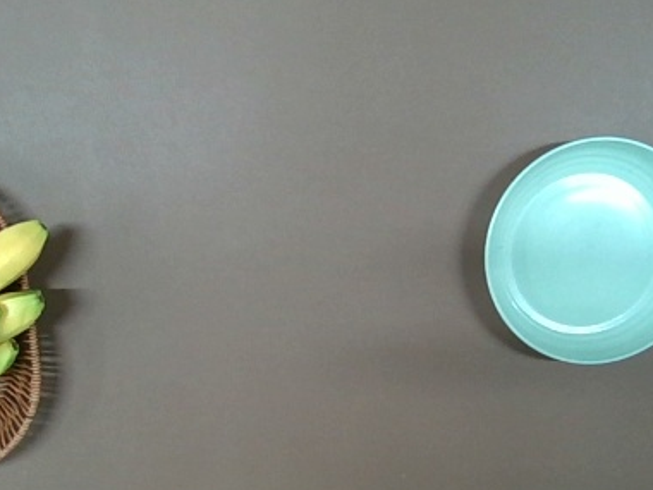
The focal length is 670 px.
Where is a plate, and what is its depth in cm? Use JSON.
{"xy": [597, 245], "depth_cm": 59.6}
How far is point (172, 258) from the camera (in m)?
0.597
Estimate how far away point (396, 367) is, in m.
0.617
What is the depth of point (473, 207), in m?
0.592
